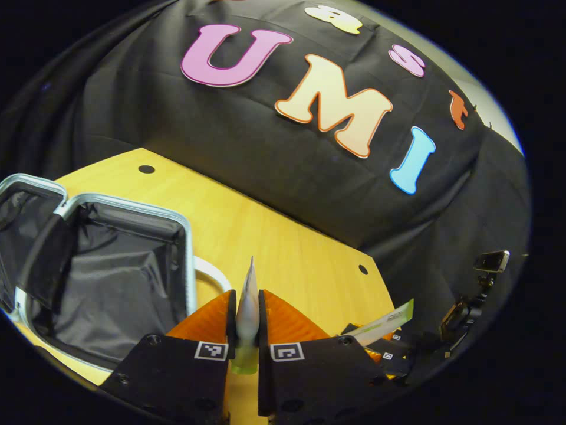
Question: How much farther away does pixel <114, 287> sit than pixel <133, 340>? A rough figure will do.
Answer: 4 cm

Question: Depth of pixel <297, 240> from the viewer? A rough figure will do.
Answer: 57 cm

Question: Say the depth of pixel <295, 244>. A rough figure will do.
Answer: 54 cm

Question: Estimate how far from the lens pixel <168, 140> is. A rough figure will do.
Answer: 50 cm

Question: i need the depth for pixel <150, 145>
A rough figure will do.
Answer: 51 cm

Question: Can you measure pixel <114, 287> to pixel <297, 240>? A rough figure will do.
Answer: 49 cm

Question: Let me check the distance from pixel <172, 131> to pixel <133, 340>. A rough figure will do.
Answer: 64 cm

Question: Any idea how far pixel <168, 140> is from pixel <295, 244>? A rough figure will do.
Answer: 56 cm

